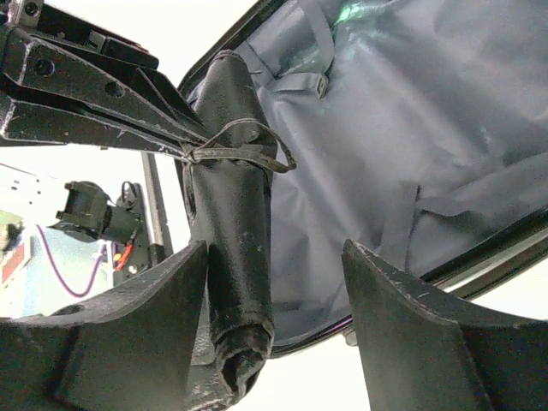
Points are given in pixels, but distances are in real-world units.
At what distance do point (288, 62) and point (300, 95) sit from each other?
63 millimetres

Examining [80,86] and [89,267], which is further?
[89,267]

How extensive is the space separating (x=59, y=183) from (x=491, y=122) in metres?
0.58

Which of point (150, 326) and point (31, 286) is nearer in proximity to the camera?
point (150, 326)

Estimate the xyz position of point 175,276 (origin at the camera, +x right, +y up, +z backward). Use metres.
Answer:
(-0.030, -0.022, -0.100)

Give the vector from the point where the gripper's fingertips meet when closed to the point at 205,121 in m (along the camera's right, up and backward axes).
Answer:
(-0.043, 0.069, -0.061)

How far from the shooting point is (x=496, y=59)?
348mm

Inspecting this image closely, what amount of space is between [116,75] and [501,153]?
1.062 feet

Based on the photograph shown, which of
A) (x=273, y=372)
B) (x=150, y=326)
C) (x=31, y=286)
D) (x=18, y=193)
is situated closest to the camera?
(x=150, y=326)

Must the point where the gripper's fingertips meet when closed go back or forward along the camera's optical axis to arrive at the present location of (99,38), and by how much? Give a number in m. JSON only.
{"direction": "forward", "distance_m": 0.037}

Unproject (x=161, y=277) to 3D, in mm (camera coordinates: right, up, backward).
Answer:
(-33, -22, -96)

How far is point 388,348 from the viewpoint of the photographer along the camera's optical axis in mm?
87

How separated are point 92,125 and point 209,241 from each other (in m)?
0.09

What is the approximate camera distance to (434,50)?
0.40m

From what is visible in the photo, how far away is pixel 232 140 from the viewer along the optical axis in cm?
19.0

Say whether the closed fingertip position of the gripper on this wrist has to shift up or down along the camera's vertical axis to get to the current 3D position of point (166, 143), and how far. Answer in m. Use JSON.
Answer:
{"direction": "up", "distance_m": 0.053}

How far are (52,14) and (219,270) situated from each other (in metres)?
0.16

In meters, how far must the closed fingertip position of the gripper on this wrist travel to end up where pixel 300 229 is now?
0.27

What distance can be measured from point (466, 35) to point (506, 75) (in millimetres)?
74

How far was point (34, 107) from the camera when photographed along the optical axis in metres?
0.16

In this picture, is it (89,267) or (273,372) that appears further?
(89,267)

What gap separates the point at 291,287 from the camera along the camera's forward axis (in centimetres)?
37.4

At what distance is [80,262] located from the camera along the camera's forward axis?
0.71 m

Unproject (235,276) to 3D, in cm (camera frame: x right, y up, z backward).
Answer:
(-1.7, -3.1, -14.1)

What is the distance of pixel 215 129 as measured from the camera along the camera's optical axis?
202 millimetres

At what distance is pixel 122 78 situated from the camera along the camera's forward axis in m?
0.20

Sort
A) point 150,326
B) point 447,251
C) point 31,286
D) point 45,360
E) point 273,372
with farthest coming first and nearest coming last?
point 31,286, point 273,372, point 447,251, point 150,326, point 45,360
